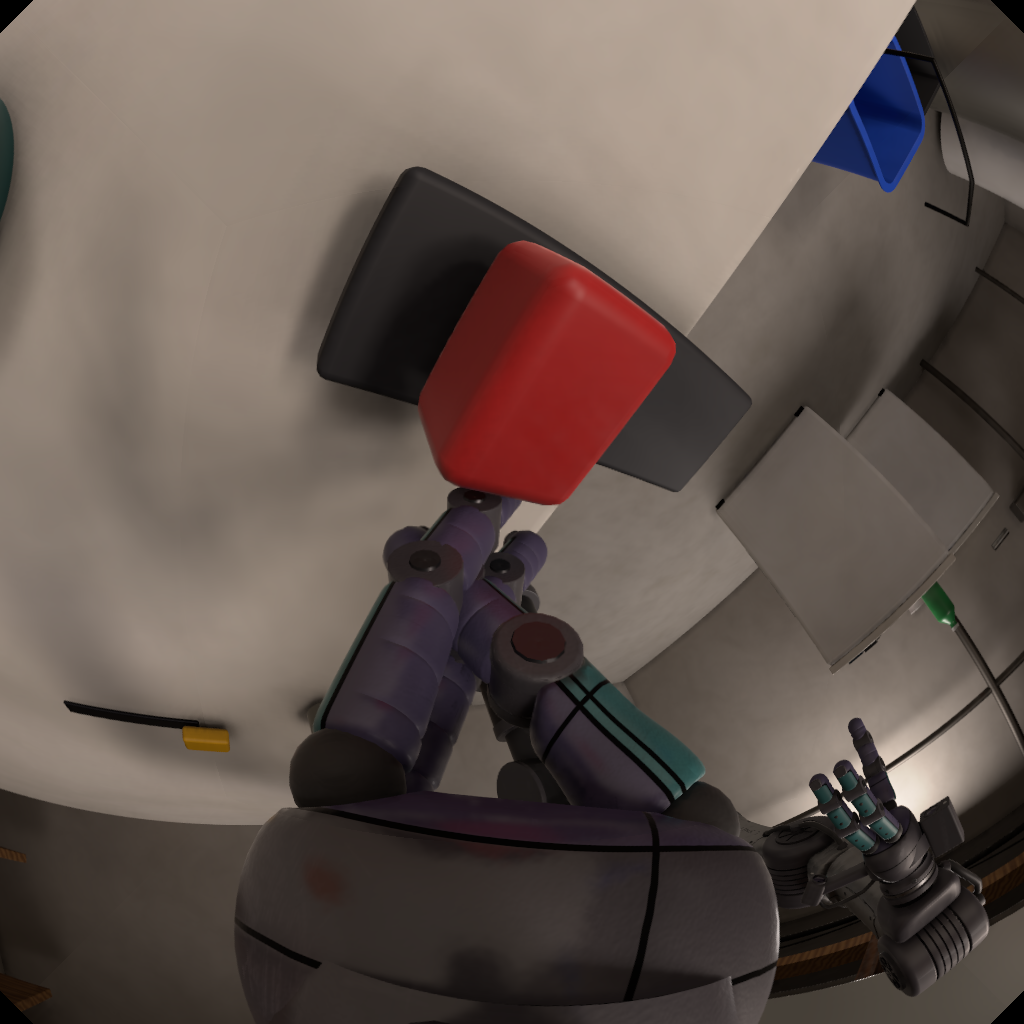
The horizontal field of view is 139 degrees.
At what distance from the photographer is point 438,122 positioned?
6.6cm

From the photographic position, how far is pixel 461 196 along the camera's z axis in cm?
6.5

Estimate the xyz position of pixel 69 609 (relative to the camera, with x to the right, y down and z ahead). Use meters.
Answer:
(-0.202, 0.045, 0.113)

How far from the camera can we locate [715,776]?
8.954 feet

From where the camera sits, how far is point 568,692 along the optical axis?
0.051 m

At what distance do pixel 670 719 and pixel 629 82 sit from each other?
3939 millimetres

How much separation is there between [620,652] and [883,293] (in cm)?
286.2

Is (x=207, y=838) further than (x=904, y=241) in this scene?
Yes

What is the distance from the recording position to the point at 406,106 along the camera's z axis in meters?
0.061

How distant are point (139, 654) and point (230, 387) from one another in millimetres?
167

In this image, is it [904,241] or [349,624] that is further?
[904,241]

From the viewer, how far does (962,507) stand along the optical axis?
1.340 m

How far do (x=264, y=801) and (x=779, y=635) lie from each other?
3.263 m

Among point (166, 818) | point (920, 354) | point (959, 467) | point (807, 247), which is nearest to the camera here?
point (166, 818)

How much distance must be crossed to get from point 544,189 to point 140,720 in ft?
1.197

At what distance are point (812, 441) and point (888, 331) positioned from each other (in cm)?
88.9

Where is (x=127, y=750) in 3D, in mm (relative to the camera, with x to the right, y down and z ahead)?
(-343, 213, 220)

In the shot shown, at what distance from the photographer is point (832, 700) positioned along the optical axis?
216.9cm

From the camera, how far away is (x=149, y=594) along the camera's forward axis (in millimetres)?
128

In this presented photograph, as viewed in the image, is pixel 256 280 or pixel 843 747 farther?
pixel 843 747

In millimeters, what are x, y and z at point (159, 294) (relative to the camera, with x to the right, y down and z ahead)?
(-86, -53, 68)

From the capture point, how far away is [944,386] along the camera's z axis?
1.738 meters

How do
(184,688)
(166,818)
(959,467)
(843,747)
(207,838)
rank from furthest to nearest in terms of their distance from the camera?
1. (843,747)
2. (959,467)
3. (207,838)
4. (166,818)
5. (184,688)
